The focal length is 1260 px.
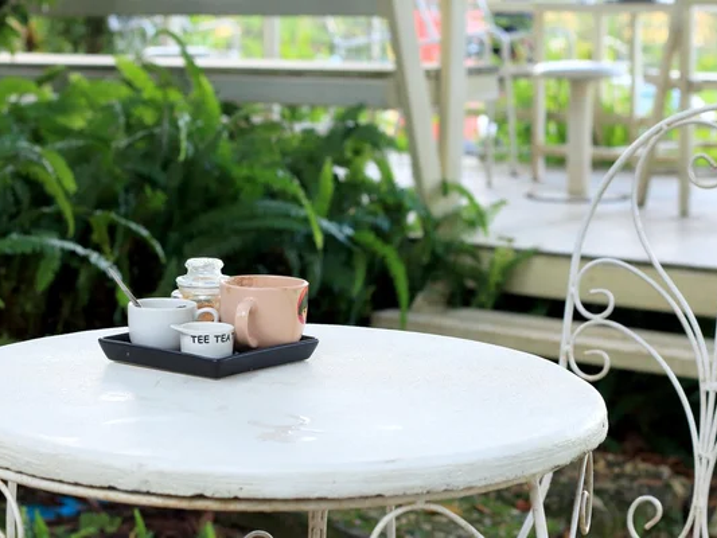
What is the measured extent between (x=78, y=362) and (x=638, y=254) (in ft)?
7.46

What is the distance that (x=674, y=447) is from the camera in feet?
10.9

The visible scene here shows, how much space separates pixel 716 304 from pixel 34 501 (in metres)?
1.73

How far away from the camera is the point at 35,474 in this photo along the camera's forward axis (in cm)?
113

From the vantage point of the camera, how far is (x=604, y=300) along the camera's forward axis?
347 cm

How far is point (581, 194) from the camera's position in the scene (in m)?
5.16

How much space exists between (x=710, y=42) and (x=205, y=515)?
7332 mm

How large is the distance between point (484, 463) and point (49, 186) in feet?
6.39

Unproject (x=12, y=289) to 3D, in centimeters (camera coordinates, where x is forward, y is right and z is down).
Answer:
(315, -86, 5)

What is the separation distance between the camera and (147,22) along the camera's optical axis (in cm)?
773

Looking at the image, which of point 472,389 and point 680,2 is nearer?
point 472,389

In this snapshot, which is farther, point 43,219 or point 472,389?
point 43,219

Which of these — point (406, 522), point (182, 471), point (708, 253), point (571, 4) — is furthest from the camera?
point (571, 4)

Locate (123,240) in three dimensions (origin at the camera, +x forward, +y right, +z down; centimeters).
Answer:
(309, -57, -7)

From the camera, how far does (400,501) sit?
1.11m

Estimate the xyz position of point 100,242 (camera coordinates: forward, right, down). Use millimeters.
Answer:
(3038, -619, -63)

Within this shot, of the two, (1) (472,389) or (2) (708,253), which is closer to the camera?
(1) (472,389)

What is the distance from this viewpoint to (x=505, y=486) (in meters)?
1.19

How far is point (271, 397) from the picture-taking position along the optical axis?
129cm

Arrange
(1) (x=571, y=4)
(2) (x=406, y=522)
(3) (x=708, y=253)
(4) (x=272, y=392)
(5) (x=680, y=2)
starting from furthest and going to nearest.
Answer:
1. (1) (x=571, y=4)
2. (5) (x=680, y=2)
3. (3) (x=708, y=253)
4. (2) (x=406, y=522)
5. (4) (x=272, y=392)

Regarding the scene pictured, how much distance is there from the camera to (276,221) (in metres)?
3.07

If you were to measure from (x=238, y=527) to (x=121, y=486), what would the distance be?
181 cm

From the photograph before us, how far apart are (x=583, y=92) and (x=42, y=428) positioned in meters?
4.38
